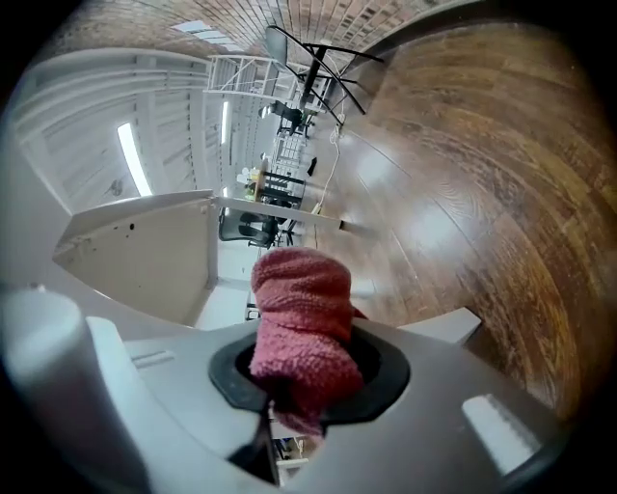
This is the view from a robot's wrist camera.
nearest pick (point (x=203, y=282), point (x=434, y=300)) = point (x=434, y=300)
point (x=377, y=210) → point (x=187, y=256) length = 85.0 cm
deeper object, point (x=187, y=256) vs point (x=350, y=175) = point (x=350, y=175)
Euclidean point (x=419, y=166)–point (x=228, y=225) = 186.6 cm
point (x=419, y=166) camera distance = 36.3 cm
